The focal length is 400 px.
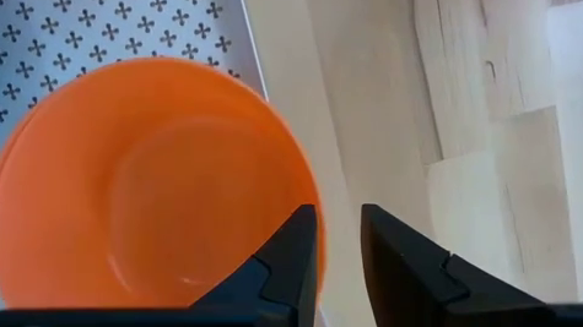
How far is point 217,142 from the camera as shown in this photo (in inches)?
7.18

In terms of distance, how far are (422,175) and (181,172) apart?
0.414 feet

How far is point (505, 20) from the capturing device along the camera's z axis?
0.690 ft

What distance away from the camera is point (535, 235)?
231 millimetres

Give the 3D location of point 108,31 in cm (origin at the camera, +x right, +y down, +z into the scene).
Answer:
(-8.3, -6.0, 18.4)

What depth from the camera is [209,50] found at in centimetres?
19.1

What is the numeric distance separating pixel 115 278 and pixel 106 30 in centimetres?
11.3

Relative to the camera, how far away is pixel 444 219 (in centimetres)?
22.1

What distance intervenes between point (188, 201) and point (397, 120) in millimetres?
113

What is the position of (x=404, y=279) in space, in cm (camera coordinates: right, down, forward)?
(2.1, 2.2, 7.4)

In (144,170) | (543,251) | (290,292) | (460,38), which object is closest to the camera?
(290,292)

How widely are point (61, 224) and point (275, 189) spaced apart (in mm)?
88

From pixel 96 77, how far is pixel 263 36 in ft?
0.269

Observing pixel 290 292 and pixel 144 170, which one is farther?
pixel 144 170

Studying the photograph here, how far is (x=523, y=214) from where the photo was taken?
228 millimetres

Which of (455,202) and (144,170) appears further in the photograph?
(455,202)

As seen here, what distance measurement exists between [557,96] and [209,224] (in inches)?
8.08

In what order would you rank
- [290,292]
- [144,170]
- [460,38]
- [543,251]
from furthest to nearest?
1. [543,251]
2. [460,38]
3. [144,170]
4. [290,292]

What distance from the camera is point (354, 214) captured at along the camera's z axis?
0.214 metres

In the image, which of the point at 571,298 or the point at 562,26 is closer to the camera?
the point at 562,26

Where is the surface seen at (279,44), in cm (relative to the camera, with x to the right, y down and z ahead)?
(-0.6, -5.8, 19.6)

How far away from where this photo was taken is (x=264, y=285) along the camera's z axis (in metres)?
0.064

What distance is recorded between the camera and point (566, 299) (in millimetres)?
240
